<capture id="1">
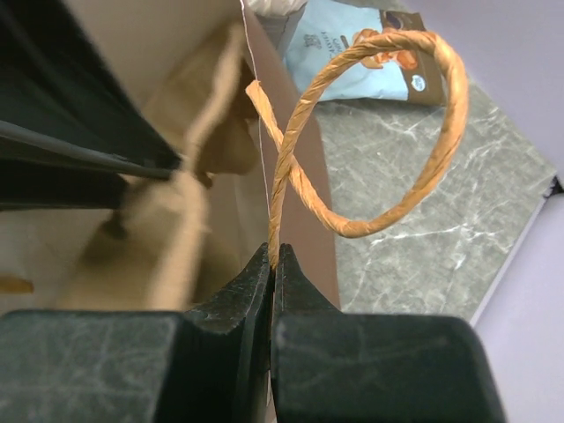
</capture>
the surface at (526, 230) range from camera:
0.591 m.
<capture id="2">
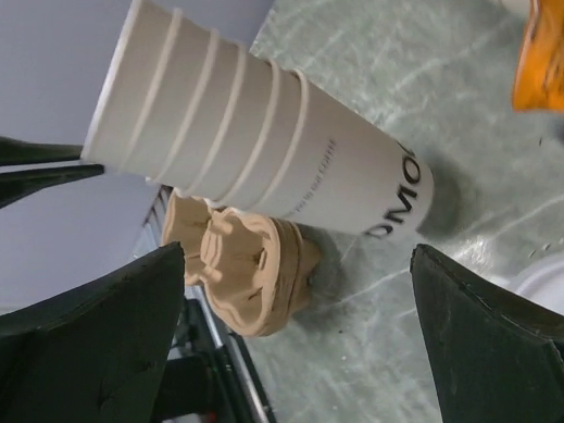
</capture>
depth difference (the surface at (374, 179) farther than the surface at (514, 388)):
0.169 m.
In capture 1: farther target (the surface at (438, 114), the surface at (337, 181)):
The surface at (438, 114).
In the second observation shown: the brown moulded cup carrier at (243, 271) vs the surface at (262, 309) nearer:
The surface at (262, 309).
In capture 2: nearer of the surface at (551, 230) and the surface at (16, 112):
The surface at (551, 230).
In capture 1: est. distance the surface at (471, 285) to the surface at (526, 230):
0.168 m.
